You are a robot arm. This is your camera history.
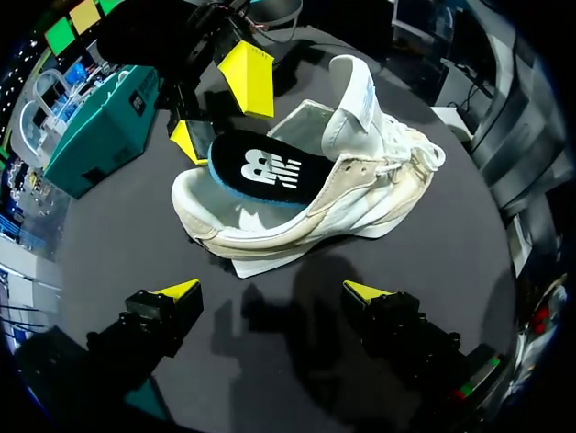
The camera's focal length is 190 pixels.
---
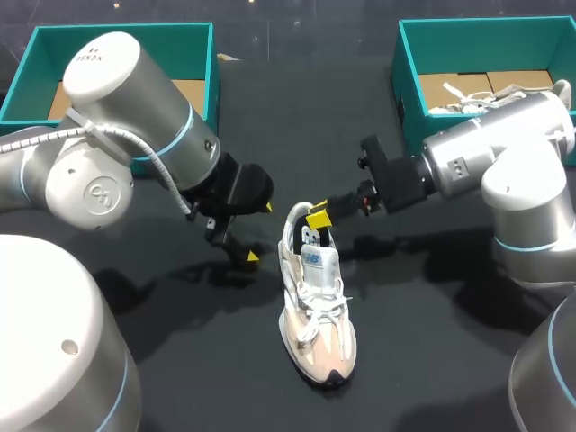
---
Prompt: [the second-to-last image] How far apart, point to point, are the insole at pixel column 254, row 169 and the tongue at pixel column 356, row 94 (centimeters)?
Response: 7.0

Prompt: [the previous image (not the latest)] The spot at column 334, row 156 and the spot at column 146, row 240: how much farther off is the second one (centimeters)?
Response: 11.6

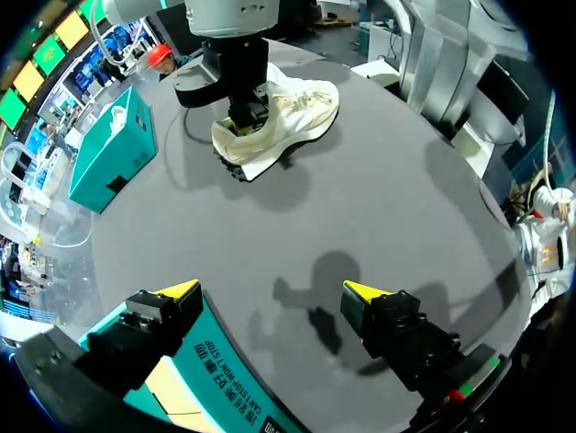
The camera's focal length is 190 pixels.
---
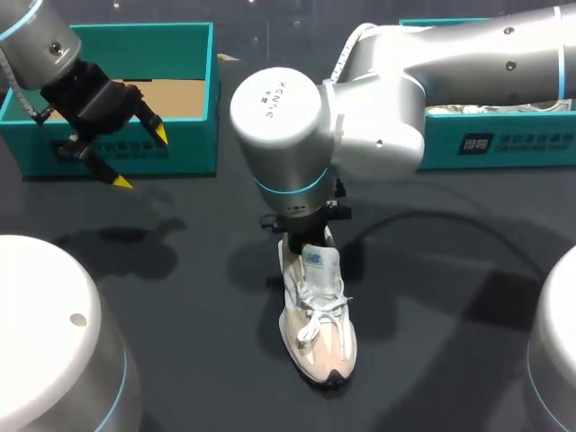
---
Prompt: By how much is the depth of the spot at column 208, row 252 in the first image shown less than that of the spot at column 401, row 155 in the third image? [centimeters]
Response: 11.4

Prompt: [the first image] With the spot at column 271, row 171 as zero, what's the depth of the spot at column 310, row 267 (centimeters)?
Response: 7.7

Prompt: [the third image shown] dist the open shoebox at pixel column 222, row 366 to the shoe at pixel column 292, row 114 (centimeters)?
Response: 40.0

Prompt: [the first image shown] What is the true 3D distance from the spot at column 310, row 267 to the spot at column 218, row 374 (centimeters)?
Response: 16.3

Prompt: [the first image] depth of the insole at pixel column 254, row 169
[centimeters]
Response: 11.0

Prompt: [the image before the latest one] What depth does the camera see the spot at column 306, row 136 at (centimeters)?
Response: 34.4

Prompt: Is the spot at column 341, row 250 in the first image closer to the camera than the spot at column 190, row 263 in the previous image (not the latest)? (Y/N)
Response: Y.

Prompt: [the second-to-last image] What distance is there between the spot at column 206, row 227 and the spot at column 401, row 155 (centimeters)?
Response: 40.0

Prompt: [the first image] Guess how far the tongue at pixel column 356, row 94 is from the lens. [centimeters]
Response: 7.8

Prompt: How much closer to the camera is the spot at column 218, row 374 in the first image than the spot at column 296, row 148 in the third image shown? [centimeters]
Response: 20.6

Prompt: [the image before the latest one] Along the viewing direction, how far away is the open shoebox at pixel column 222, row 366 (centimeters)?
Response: 19.3

